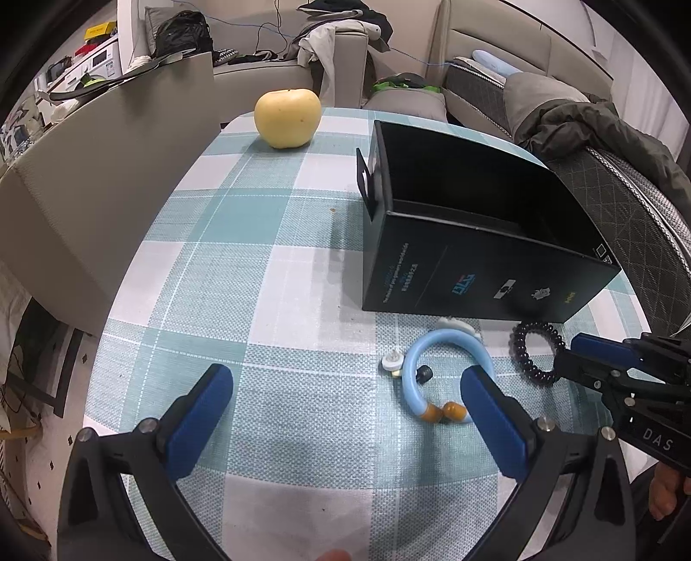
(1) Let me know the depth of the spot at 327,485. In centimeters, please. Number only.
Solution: 10.2
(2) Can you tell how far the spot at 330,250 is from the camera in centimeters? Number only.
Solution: 18.2
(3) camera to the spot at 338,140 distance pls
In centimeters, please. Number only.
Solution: 29.0
